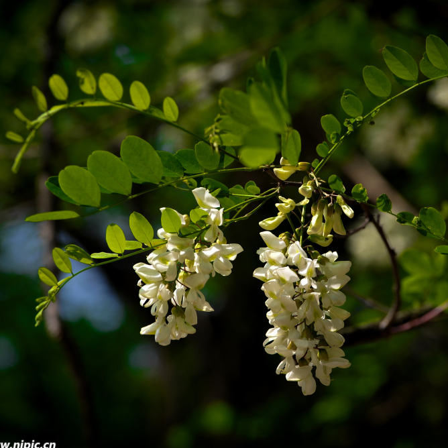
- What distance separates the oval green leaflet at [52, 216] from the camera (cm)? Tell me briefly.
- Estimated at 31.9 centimetres.
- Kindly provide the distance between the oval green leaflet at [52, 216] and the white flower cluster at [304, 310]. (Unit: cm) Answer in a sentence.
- That's roughly 18.0 centimetres.
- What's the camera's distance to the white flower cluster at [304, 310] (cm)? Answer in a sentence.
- I'd estimate 27.8 centimetres.
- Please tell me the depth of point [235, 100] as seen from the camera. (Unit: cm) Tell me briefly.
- About 25.3 centimetres from the camera.
